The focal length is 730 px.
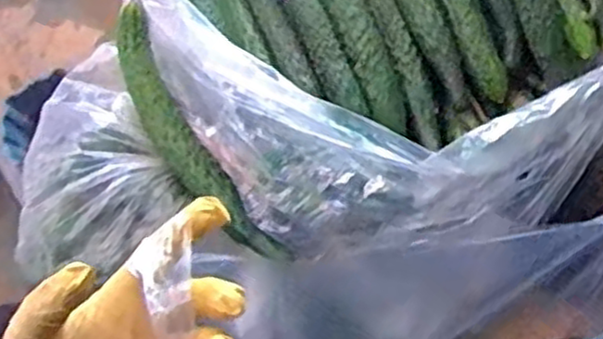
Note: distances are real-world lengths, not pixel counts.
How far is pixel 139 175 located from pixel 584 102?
0.396 m

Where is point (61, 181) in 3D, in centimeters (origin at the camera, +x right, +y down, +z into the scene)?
(-21.3, 1.0, 67.2)

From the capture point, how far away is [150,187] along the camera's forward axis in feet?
2.206

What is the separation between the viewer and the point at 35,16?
107.6 centimetres

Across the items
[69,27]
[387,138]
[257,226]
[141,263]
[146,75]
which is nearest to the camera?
[141,263]

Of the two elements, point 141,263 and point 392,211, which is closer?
point 141,263

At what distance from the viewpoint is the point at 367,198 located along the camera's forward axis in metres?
0.583

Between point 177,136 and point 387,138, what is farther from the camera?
point 177,136

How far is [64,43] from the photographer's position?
1037 millimetres

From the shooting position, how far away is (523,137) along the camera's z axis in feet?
1.915

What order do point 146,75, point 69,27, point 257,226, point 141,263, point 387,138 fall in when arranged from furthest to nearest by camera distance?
point 69,27, point 146,75, point 257,226, point 387,138, point 141,263

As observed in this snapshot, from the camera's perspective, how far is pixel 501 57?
69.5cm

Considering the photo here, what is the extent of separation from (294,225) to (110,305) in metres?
0.220

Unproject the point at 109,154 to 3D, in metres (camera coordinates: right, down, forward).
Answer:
(-0.174, -0.015, 0.683)

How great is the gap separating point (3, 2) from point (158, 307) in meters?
0.809

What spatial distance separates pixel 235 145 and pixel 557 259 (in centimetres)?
29.0

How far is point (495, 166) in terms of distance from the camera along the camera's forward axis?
0.580 meters

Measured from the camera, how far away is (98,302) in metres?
0.426

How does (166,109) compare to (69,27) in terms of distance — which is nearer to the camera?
(166,109)

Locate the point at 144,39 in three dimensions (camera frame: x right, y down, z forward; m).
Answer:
(-0.153, -0.128, 0.726)

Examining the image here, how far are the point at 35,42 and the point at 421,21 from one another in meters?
0.580

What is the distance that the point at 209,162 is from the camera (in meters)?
0.676

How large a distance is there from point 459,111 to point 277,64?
0.597 ft
